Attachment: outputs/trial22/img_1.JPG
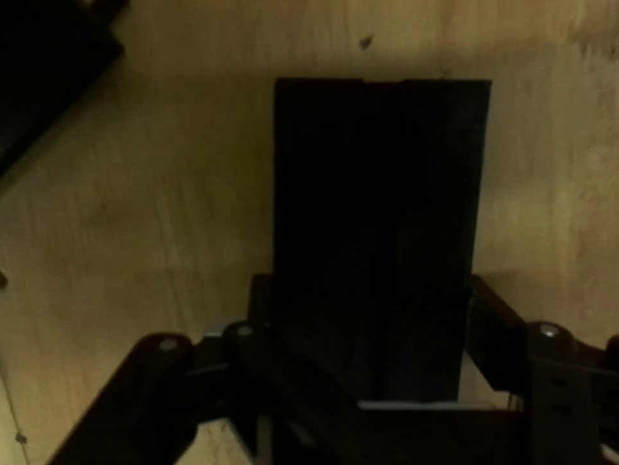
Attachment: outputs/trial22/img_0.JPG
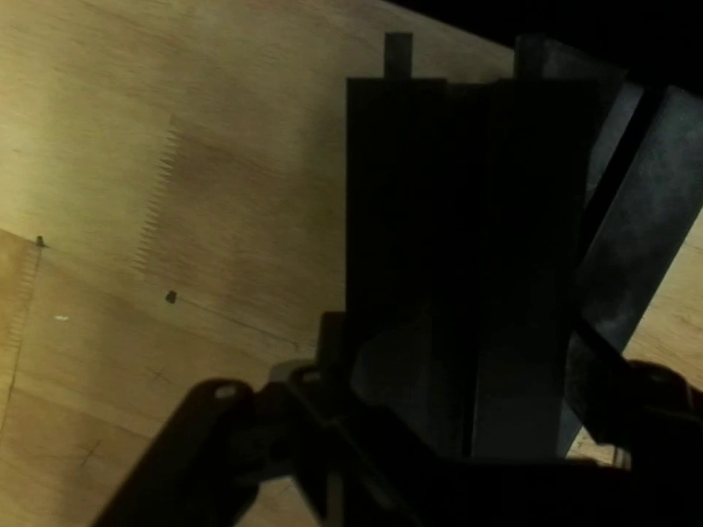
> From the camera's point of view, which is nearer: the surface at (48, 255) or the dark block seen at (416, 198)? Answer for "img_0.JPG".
the dark block seen at (416, 198)
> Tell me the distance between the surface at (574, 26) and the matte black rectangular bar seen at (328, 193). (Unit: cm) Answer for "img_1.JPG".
10.4 cm
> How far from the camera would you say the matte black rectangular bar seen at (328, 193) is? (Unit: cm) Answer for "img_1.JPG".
14.4 cm
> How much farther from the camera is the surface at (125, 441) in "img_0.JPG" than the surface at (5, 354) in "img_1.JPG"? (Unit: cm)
8.0 cm
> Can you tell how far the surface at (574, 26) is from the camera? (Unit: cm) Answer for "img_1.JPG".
16.6 cm
